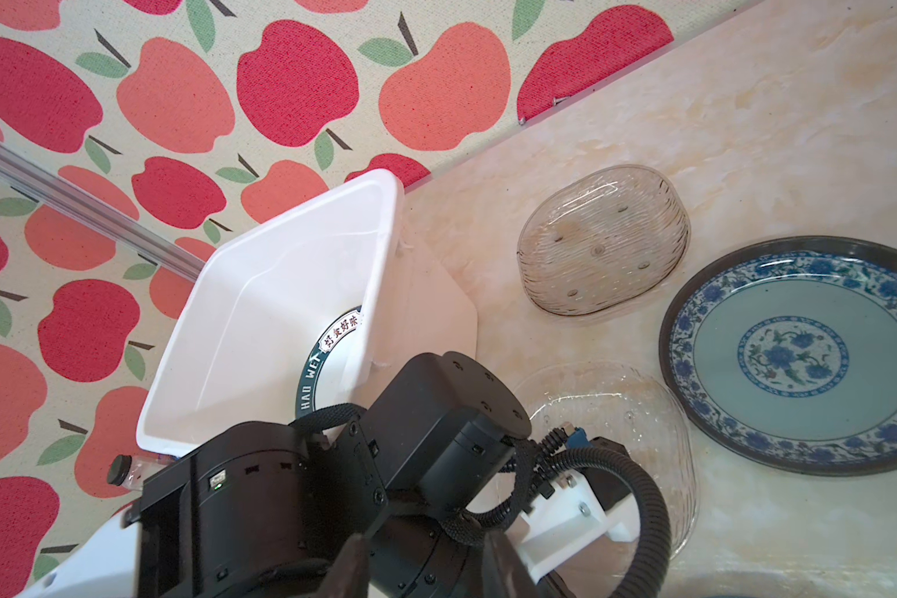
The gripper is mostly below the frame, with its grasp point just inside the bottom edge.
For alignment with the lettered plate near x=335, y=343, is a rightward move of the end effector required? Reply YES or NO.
NO
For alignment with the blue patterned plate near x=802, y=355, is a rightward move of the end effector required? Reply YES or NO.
YES
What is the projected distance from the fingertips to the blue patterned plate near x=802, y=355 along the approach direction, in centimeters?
roughly 16.3 centimeters
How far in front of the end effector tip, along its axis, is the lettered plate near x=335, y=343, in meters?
roughly 0.397 meters
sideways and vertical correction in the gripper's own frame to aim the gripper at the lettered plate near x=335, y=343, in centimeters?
left: 11.6 centimeters, down: 15.0 centimeters
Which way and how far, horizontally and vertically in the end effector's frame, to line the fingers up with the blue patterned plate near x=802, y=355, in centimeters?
right: 24.9 centimeters, down: 3.6 centimeters
